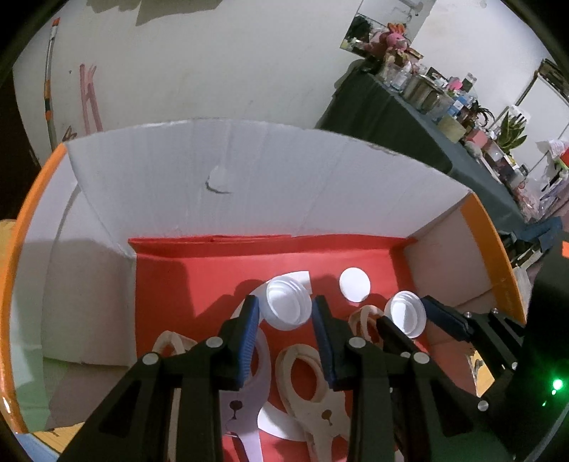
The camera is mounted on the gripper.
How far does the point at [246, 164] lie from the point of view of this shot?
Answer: around 0.096 m
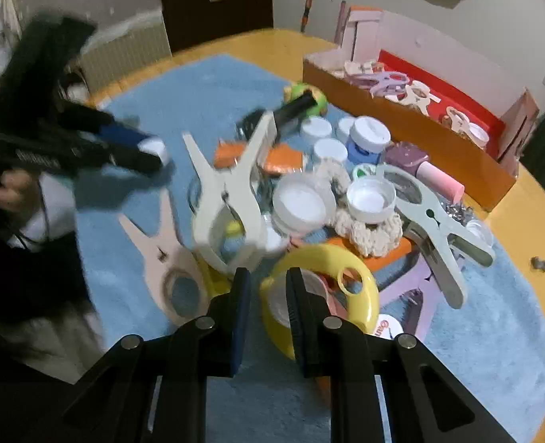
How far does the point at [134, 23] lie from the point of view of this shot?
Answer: around 0.818 m
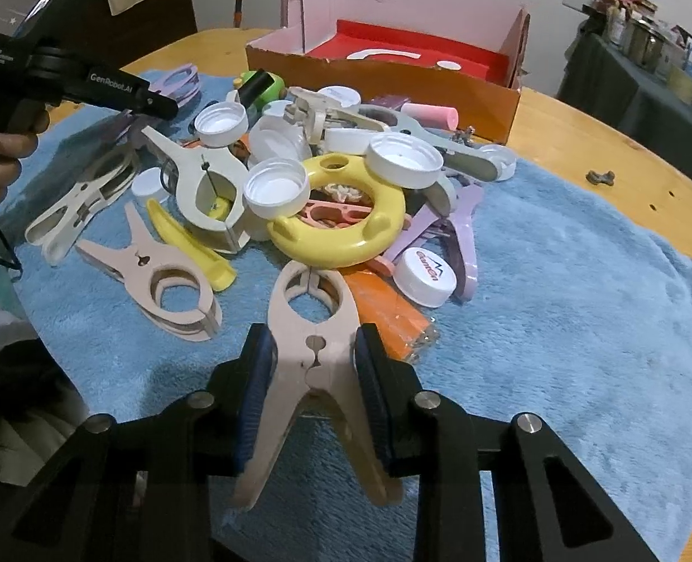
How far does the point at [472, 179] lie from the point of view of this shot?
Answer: around 0.197 m
